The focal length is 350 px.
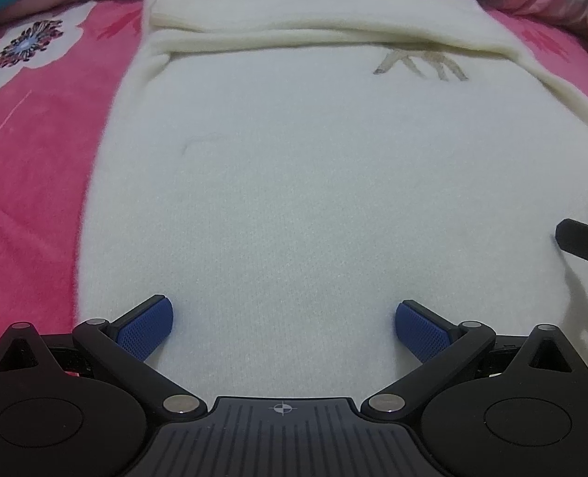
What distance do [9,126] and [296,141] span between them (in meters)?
0.255

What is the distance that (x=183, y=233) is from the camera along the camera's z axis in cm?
16.3

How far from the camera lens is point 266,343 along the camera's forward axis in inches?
5.45

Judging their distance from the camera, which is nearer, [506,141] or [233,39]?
[506,141]

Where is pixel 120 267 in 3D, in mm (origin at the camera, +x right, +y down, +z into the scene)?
(-82, 14, 151)

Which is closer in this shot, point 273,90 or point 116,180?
point 116,180

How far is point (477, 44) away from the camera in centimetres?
28.4

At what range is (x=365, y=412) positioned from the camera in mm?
63

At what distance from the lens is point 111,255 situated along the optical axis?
0.153 m

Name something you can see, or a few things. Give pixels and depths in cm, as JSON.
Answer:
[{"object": "pink floral fleece bedsheet", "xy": [5, 177], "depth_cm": 18.5}]

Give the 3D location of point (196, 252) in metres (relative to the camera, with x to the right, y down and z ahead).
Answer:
(-0.045, 0.007, 0.158)

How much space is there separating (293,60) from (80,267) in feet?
0.718

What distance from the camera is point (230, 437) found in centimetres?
5.4

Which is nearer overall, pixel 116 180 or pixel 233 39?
pixel 116 180

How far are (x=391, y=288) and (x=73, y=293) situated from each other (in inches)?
6.08

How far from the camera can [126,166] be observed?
0.183 metres

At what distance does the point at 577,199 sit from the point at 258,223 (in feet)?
0.735

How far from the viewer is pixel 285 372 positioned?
133mm
